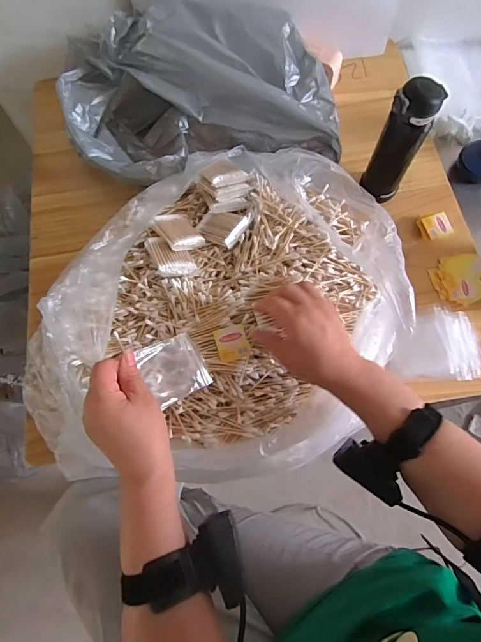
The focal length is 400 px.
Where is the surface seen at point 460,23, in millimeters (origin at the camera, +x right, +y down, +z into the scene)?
(521, -706, 942)

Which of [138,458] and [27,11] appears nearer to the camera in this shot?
[138,458]

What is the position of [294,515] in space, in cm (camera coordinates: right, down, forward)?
(13.7, 49.5, 100.8)

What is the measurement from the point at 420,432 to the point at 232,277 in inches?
12.37

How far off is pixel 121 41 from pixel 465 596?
894 mm

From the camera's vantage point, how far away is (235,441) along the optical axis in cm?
49.6

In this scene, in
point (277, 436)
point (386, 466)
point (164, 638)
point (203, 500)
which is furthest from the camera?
point (203, 500)

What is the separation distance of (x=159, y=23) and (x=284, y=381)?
1.939 ft

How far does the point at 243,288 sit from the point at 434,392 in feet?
1.137

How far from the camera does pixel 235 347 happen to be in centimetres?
50.9

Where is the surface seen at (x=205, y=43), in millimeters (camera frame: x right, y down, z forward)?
(-56, -449, 643)

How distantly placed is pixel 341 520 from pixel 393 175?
840mm

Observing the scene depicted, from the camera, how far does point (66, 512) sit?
1.528ft

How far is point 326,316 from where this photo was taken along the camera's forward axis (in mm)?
430

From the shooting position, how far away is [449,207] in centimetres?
72.4

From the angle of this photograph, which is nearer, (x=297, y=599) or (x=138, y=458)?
(x=138, y=458)

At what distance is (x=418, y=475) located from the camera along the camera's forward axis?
0.380m

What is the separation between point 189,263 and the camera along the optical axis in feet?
1.809

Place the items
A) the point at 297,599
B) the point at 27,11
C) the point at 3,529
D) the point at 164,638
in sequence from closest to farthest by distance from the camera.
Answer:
the point at 164,638
the point at 297,599
the point at 27,11
the point at 3,529

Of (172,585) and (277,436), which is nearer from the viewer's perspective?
(172,585)

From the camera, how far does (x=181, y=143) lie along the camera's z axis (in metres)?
0.692

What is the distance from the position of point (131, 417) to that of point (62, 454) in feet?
0.651

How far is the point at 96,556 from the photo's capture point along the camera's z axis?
1.506ft
